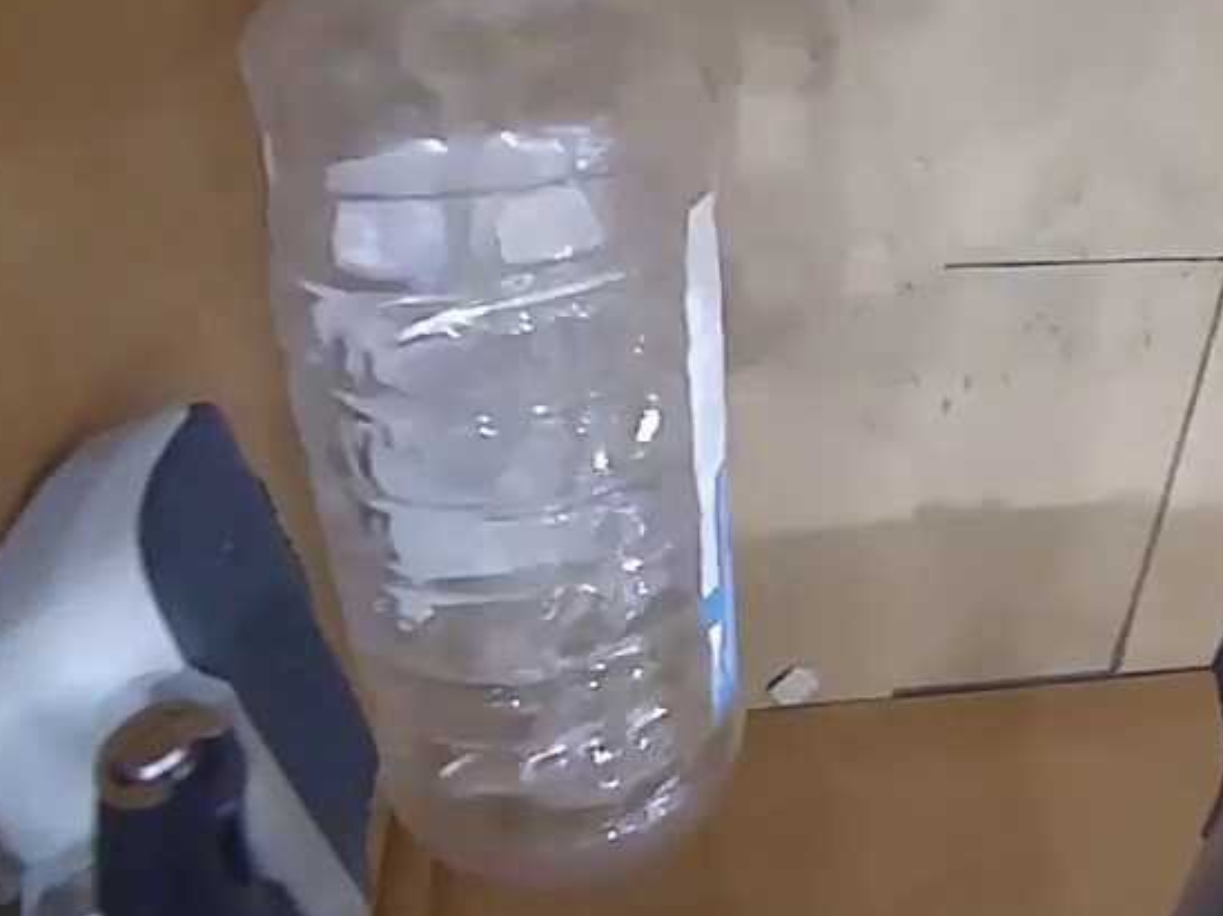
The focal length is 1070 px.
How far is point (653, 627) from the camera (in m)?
0.17
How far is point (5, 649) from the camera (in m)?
0.09
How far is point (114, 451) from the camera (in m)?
0.11
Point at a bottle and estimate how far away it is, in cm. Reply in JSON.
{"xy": [482, 125], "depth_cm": 13.0}
